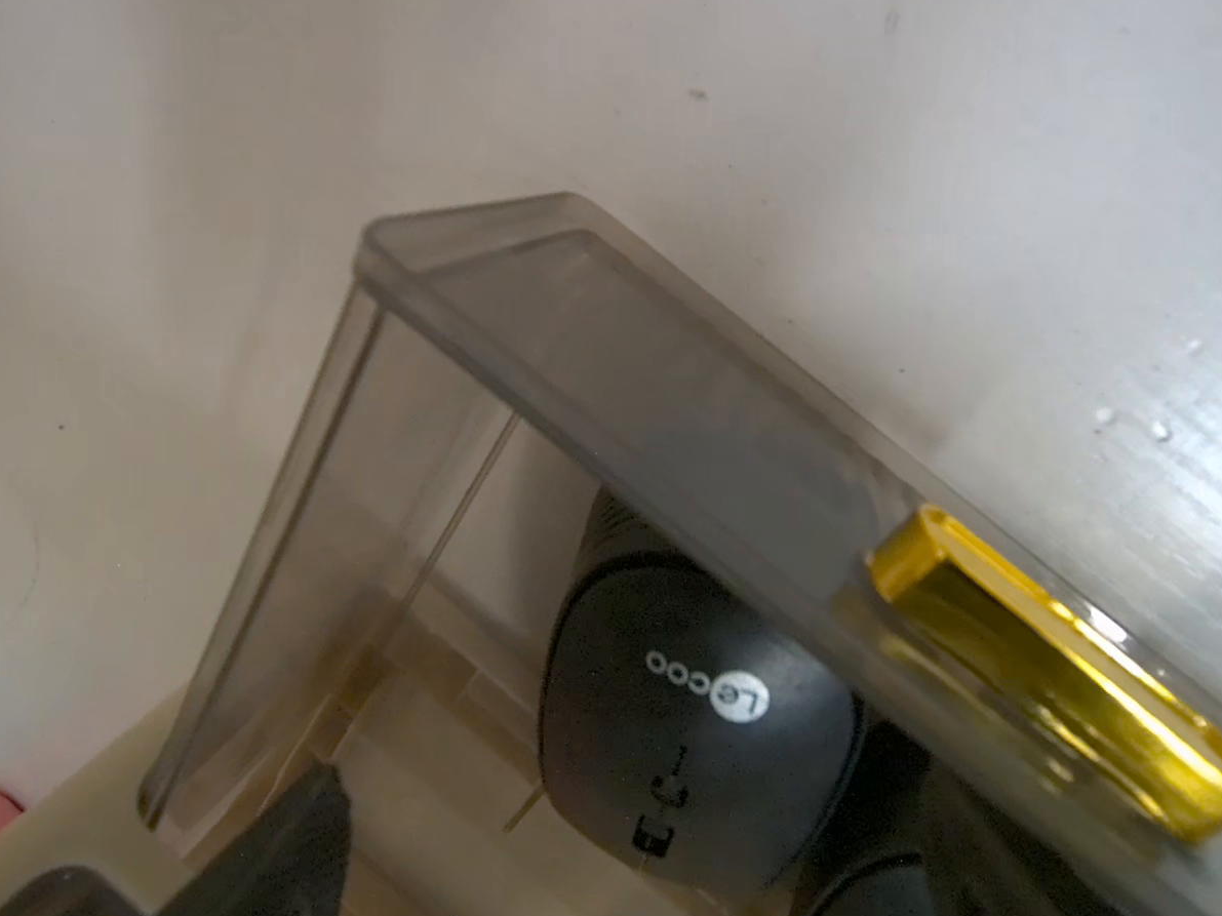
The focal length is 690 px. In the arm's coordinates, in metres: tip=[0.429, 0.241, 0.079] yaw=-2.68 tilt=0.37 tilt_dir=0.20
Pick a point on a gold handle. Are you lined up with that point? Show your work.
Gold handle: pixel (945, 565)
Going straight down, the gripper lands at: (684, 671)
Error right in the image ~ 0.034 m
Error up in the image ~ 0.035 m
Image right, in the arm's axes = (cos(yaw), sin(yaw)) = (cos(-2.68), sin(-2.68)) = (-0.895, -0.445)
Image up, in the arm's axes = (-sin(yaw), cos(yaw)) = (0.445, -0.895)
Move = error right * image right + error up * image up = 0.034 * (-0.895, -0.445) + 0.035 * (0.445, -0.895) = (-0.015, -0.046) m
Goal = tip + move = (0.429, 0.241) + (-0.015, -0.046) = (0.414, 0.195) m
Length of the move = sqrt((-0.015)**2 + (-0.046)**2) = 0.048 m
Lined up (within 0.02 m)? 0.048 >= 0.02, so no
